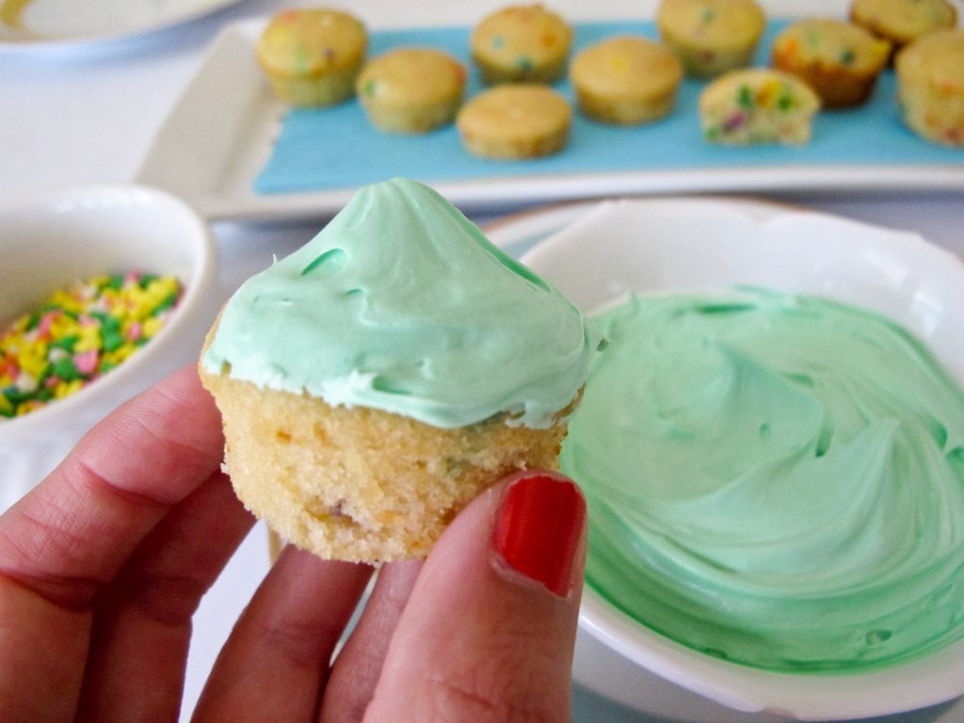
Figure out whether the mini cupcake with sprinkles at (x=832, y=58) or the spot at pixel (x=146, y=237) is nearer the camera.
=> the spot at pixel (x=146, y=237)
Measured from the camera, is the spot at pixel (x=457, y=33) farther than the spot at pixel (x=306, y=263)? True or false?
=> true
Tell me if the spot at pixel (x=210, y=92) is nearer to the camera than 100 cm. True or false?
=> true
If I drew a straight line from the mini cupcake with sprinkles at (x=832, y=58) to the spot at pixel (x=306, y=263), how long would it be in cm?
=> 30.5 cm
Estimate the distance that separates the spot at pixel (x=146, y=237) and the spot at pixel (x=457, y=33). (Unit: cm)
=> 22.5 cm
